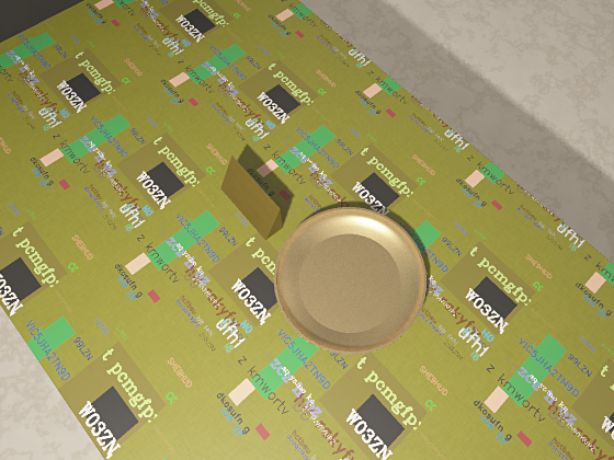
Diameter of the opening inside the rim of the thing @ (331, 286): 25.8 cm
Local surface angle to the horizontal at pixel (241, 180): 64°
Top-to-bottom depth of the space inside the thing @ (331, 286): 3.1 cm
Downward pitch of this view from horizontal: 67°
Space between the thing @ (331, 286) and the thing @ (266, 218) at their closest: 3.0 cm
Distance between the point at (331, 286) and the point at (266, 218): 16.8 cm
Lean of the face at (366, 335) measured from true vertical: 71°
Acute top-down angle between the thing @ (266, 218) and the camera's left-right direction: 50°
